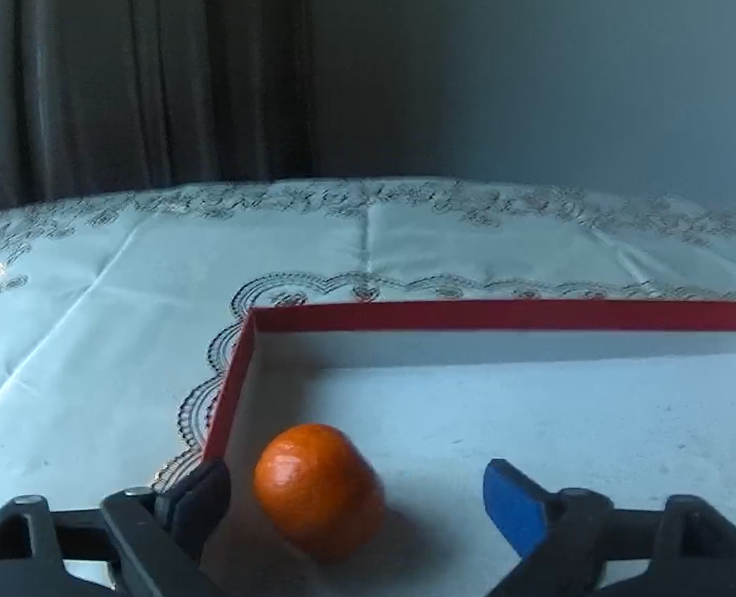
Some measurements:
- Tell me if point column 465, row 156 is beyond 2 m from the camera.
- No
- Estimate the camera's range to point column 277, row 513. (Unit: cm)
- 13.5 cm
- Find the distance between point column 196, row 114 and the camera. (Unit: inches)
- 32.7 in
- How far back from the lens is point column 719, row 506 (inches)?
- 6.4 in
